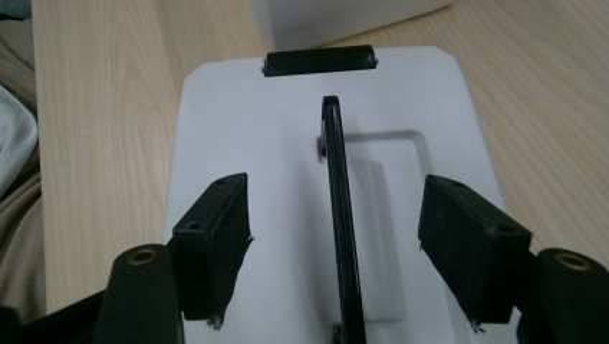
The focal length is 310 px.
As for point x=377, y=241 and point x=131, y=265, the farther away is point x=377, y=241.
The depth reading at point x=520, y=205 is 18.5 cm.
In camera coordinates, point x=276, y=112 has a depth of 18.1 cm.
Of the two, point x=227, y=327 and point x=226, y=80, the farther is point x=226, y=80.
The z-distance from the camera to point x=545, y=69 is 21.9 cm.
